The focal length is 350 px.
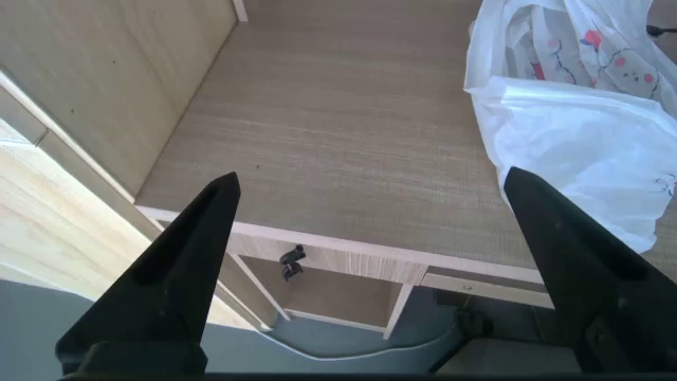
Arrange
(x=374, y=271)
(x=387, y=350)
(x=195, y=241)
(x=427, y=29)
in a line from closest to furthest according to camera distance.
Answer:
(x=195, y=241) < (x=374, y=271) < (x=427, y=29) < (x=387, y=350)

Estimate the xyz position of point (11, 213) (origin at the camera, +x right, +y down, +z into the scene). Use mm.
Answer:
(-409, 21, 426)

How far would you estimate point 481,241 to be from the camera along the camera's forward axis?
344mm

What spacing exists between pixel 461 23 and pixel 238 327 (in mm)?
884

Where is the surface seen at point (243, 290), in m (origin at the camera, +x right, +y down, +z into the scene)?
(-0.205, 0.201, 0.737)

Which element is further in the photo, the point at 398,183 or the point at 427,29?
the point at 427,29

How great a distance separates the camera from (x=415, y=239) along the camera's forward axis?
347 mm

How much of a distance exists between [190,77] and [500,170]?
0.392 m

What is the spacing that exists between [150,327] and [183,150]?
38.1 cm

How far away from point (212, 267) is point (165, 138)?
371mm

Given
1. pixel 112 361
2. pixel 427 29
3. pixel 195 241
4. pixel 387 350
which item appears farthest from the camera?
pixel 387 350

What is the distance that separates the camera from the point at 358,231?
1.162ft

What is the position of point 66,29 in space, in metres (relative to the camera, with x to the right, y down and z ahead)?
(-0.221, -0.134, 0.276)

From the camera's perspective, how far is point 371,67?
486 mm

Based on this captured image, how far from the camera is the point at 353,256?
0.425 m

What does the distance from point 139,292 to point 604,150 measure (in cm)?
33.1

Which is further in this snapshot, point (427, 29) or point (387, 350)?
point (387, 350)

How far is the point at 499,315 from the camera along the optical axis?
39.67 inches

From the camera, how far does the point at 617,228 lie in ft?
0.950

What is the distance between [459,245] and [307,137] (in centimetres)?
21.2

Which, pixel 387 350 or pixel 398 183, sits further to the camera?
pixel 387 350

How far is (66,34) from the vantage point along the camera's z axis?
27.6cm

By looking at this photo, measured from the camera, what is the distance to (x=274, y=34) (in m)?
0.530
